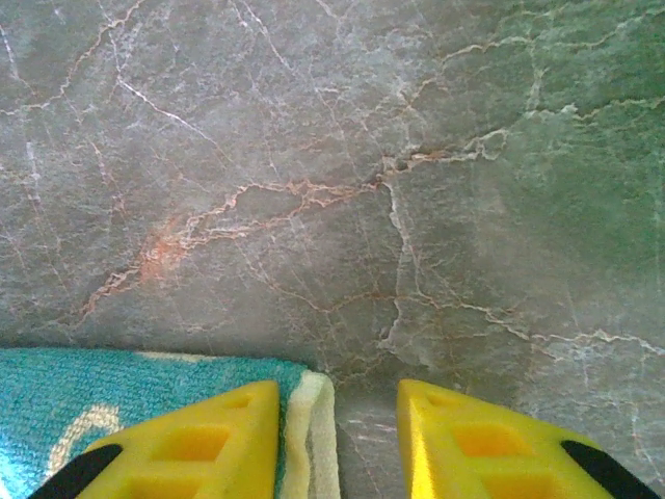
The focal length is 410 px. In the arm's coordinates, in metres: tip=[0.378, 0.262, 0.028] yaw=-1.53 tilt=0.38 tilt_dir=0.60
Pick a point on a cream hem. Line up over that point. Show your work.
Cream hem: pixel (312, 437)
Where the gripper would land: (345, 382)
Error right in the picture ≈ -0.006 m
Error up in the picture ≈ -0.010 m
Picture right, in the arm's axes = (cos(yaw), sin(yaw)) = (cos(-1.53), sin(-1.53)) = (0.041, -0.999)
Picture up, in the arm's axes = (-sin(yaw), cos(yaw)) = (0.999, 0.041)
Move = error right × picture right + error up × picture up = -0.006 × (0.041, -0.999) + (-0.010) × (0.999, 0.041) = (-0.010, 0.006) m
Goal = tip + move = (0.378, 0.262) + (-0.010, 0.006) = (0.368, 0.268) m
Distance to move = √((-0.010)² + 0.006²) = 0.012 m
Already lined up (within 0.02 m)? 0.012 < 0.02, so yes
